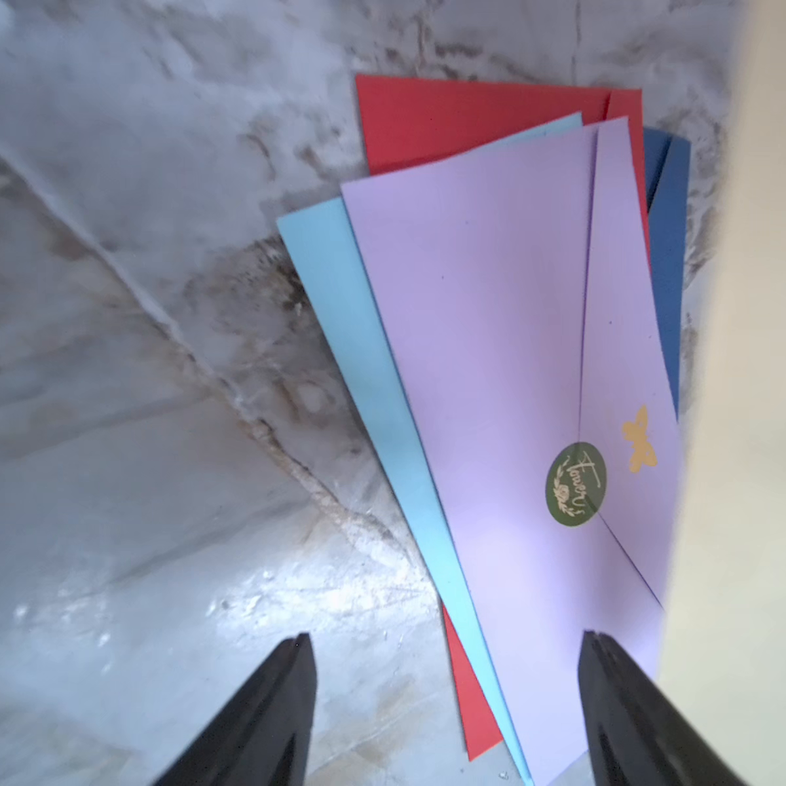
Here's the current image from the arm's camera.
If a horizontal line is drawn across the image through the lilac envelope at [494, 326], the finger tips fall below it.
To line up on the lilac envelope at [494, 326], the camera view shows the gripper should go up.
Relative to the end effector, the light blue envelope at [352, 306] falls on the left.
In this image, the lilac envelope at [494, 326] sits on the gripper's right.
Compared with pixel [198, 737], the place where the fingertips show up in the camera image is higher.
